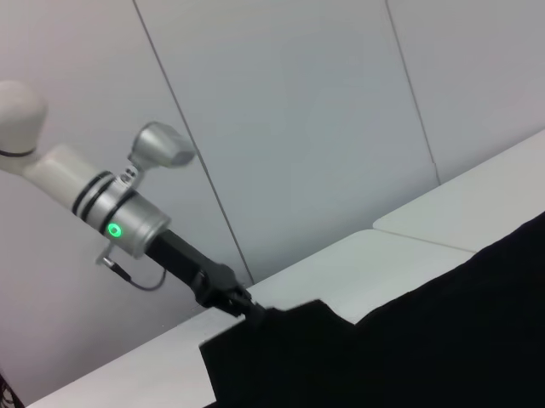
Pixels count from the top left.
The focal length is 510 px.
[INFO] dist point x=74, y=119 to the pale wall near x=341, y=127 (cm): 41.2
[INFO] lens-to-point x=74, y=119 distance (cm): 72.8
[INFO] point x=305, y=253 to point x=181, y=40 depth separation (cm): 13.4
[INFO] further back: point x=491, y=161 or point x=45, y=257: point x=491, y=161
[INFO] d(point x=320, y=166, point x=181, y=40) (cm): 29.6
